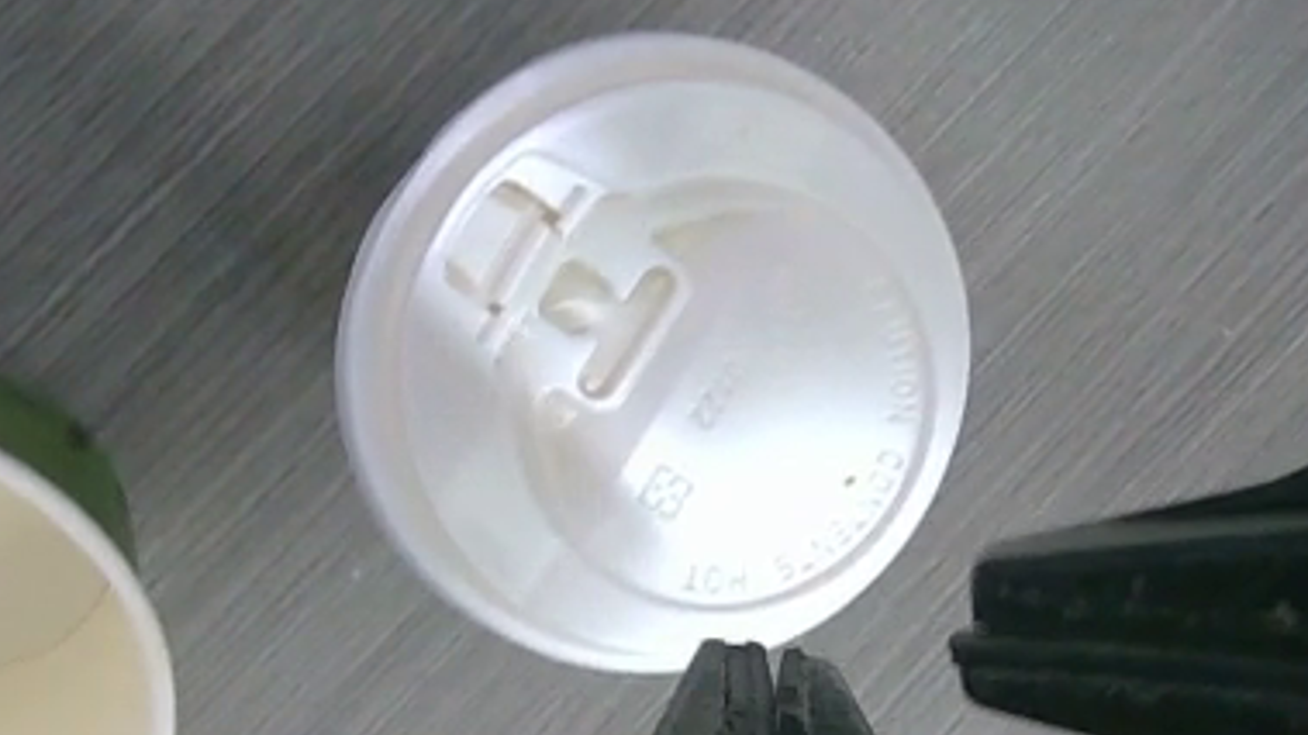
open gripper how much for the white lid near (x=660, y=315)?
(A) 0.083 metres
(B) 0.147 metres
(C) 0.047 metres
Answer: A
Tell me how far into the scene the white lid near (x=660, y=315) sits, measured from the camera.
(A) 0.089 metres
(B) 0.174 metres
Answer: B
